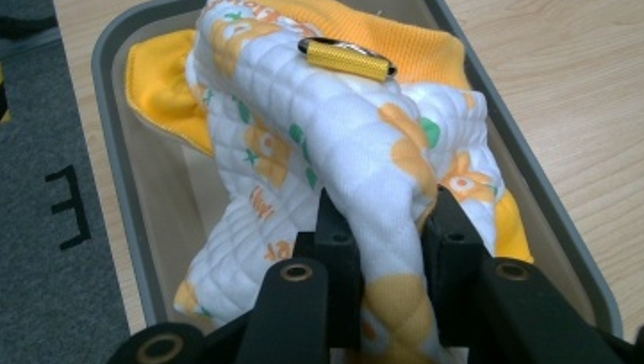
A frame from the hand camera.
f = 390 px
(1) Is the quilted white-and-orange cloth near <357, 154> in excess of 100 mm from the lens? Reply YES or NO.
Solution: NO.
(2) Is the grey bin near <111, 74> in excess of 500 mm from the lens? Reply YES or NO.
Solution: NO.
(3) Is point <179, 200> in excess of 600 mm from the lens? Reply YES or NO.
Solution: NO.
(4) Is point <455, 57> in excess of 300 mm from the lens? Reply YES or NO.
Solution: NO.
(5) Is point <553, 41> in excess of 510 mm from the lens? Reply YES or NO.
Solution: NO.
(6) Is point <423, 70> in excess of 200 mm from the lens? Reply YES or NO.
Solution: NO.
